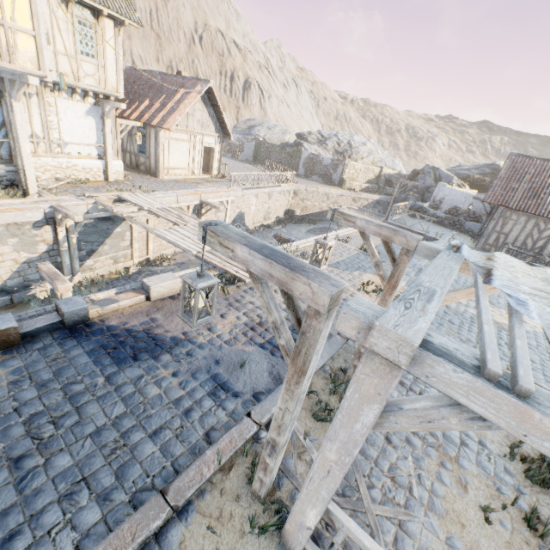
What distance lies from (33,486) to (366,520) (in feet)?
12.6

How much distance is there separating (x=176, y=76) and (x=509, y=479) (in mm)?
23350

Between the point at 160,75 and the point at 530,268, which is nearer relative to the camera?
the point at 530,268

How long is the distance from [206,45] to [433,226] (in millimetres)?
67312

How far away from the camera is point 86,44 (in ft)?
37.5

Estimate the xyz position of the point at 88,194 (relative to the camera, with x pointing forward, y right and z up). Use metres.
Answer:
(11.35, -7.72, 3.32)

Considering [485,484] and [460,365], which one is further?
[485,484]

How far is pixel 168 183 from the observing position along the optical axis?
16.9 meters

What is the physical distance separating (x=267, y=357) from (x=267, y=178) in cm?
2493

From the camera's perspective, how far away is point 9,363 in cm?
423

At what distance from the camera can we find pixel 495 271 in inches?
111

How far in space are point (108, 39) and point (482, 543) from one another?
18.9 m

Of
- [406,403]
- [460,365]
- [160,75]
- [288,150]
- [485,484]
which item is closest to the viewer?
[460,365]

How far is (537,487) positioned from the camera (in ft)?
13.8

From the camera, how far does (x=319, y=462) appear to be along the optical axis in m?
2.37

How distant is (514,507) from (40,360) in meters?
7.36

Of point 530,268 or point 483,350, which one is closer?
point 483,350

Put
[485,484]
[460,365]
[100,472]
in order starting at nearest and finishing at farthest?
1. [460,365]
2. [100,472]
3. [485,484]

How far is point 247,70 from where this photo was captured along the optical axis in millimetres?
64000

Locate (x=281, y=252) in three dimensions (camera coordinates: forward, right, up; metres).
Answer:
(2.40, 0.06, 0.20)

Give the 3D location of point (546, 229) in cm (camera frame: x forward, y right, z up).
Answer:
(1576, 1559, 259)

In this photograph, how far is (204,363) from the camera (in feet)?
16.4

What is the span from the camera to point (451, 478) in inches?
159
